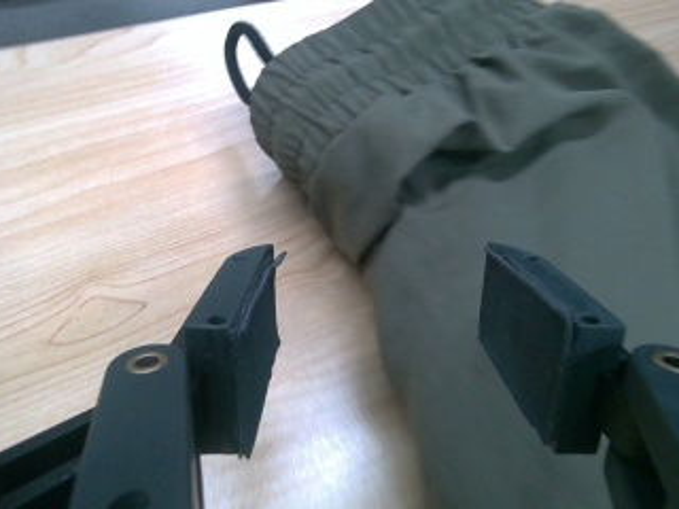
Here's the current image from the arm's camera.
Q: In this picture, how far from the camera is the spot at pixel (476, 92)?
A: 194 millimetres or so.
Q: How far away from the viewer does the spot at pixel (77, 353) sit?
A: I'd say 146 millimetres.
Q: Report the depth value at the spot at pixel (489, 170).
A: The spot at pixel (489, 170) sits about 190 millimetres away.
